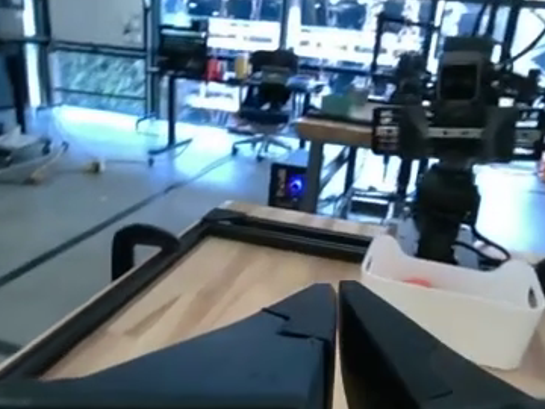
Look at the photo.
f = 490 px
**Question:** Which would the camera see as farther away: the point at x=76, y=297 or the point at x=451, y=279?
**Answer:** point at x=76, y=297

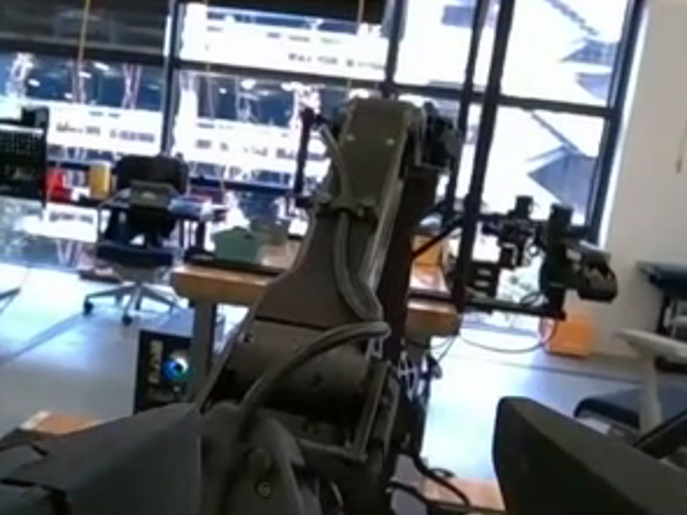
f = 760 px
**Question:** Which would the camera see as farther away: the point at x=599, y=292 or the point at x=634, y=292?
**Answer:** point at x=634, y=292

